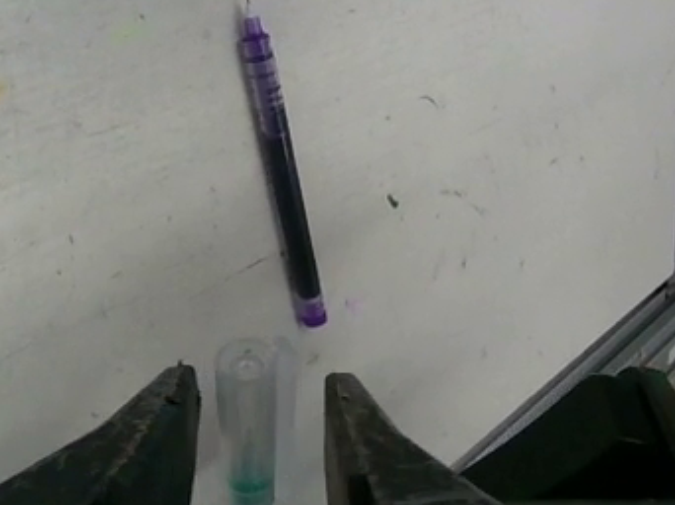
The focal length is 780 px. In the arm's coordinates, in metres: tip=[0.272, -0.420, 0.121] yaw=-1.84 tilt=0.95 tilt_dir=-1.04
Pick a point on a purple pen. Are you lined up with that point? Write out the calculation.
Purple pen: pixel (281, 186)
Going straight down, the gripper lands at: (13, 290)
Gap right in the image ≈ 0.097 m
Gap up in the image ≈ 0.023 m
Image right, in the arm's axes = (cos(yaw), sin(yaw)) = (cos(-1.84), sin(-1.84)) = (-0.266, -0.964)
Image up, in the arm's axes = (-sin(yaw), cos(yaw)) = (0.964, -0.266)
Move = gap right × image right + gap up × image up = 0.097 × (-0.266, -0.964) + 0.023 × (0.964, -0.266) = (-0.004, -0.100) m
Goal = tip + move = (0.272, -0.420) + (-0.004, -0.100) = (0.268, -0.520) m
Length of the move = √((-0.004)² + (-0.100)²) = 0.100 m
Lined up (within 0.02 m)? 0.100 ≥ 0.02, so no
